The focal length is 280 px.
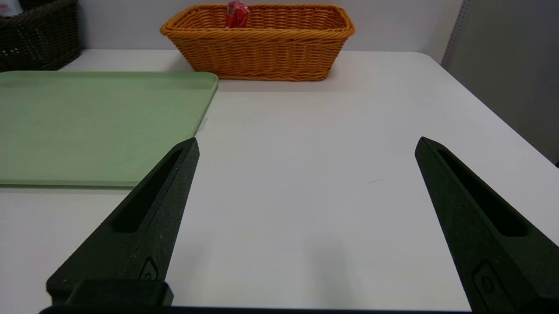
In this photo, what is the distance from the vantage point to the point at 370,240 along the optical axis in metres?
0.228

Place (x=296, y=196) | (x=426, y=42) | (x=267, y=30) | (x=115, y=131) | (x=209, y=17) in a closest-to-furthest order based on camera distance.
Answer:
(x=296, y=196) < (x=115, y=131) < (x=267, y=30) < (x=209, y=17) < (x=426, y=42)

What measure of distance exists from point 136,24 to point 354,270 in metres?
0.627

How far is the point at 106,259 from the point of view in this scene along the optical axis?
0.063 m

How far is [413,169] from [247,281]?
204mm

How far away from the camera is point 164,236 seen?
8.4 centimetres

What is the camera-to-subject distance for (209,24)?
552 mm

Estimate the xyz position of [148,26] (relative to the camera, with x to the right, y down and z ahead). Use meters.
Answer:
(-0.277, -0.274, 0.583)

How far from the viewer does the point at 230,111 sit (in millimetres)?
392

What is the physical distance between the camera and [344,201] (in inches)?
10.25

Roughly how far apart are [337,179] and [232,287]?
0.470 ft

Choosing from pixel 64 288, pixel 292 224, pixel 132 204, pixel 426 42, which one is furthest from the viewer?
pixel 426 42

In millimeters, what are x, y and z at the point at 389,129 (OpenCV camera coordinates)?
(136, -37, 359)

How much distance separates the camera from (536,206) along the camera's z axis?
0.841ft

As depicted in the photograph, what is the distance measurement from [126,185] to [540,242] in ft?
0.970

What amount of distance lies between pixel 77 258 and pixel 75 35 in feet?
2.200

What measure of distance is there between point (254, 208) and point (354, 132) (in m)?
0.168

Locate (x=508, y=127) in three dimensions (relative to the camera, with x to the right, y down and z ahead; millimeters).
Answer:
(293, -41, 364)

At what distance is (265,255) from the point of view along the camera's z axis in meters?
0.217

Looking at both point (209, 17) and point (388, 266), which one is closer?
point (388, 266)

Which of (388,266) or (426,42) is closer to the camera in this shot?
(388,266)

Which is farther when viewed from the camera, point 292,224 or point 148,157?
point 148,157

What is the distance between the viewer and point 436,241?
0.743 feet
